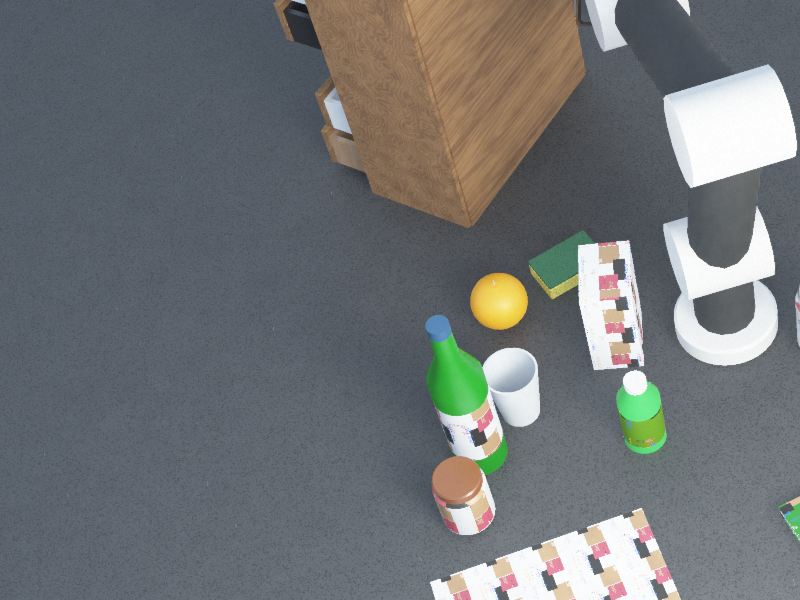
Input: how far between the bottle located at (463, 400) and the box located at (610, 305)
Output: The distance of the bottle located at (463, 400) from the box located at (610, 305) is about 0.25m.
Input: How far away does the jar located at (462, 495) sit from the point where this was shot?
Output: The jar located at (462, 495) appears at a camera distance of 2.08m.
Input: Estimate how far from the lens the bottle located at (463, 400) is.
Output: The bottle located at (463, 400) appears at a camera distance of 2.06m.
